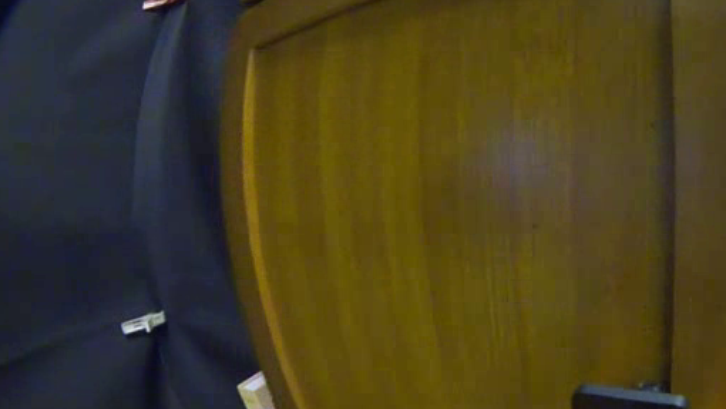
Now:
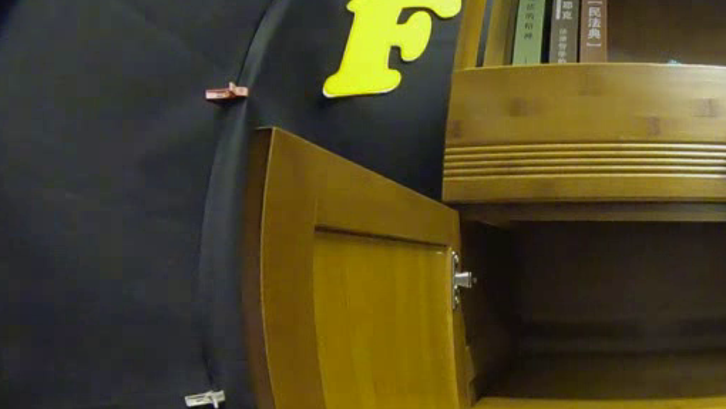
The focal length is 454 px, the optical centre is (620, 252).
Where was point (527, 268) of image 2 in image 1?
hidden
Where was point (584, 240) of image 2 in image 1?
hidden
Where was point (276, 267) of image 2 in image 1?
moved
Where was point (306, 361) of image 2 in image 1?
moved
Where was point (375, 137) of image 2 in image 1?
hidden
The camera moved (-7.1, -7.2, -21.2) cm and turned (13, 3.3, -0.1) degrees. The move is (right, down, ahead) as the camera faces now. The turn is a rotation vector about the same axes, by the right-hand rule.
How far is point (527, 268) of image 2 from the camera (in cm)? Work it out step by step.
Same point in image 1: hidden, so can't triangulate
Depth ≈ 74.3 cm
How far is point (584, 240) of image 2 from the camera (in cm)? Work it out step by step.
Same point in image 1: hidden, so can't triangulate
Depth ≈ 75.7 cm
